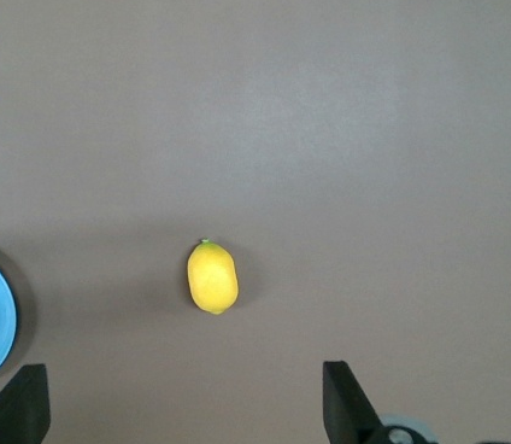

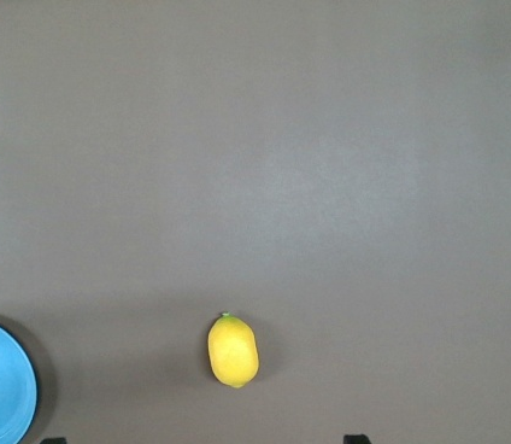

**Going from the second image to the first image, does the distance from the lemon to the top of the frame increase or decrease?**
decrease

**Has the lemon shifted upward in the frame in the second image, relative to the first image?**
no

